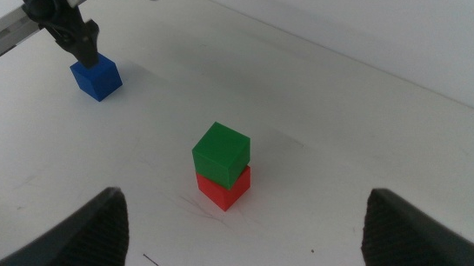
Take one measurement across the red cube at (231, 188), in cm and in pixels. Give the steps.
Physical span ≈ 6.1 cm
Edge pixels: (203, 192), (249, 187)
Span in pixels = sqrt((249 - 203)^2 + (192 - 187)^2) = 46 px
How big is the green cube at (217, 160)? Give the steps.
Physical span ≈ 6.9 cm
Edge pixels: (208, 178), (234, 130)
Span in pixels = sqrt((234 - 208)^2 + (178 - 130)^2) = 55 px
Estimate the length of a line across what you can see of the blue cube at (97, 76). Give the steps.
Physical span ≈ 6.5 cm
Edge pixels: (79, 85), (115, 69)
Span in pixels = sqrt((115 - 79)^2 + (85 - 69)^2) = 39 px
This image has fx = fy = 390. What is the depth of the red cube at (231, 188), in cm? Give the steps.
Distance = focal length * physical span / span in pixels = 390 * 6.1 / 46 = 51.7 cm
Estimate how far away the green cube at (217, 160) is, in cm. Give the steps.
Distance = focal length * physical span / span in pixels = 390 * 6.9 / 55 = 48.9 cm
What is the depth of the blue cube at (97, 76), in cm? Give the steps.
Distance = focal length * physical span / span in pixels = 390 * 6.5 / 39 = 65.0 cm
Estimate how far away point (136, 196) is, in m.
0.528
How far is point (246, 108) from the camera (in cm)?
62.4
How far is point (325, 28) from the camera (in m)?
0.681
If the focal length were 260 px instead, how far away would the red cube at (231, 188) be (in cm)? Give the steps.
Distance = focal length * physical span / span in pixels = 260 * 6.1 / 46 = 34.5 cm
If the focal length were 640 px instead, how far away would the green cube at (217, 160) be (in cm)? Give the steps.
Distance = focal length * physical span / span in pixels = 640 * 6.9 / 55 = 80.3 cm
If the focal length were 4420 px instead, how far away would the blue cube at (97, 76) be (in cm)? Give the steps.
Distance = focal length * physical span / span in pixels = 4420 * 6.5 / 39 = 736.7 cm
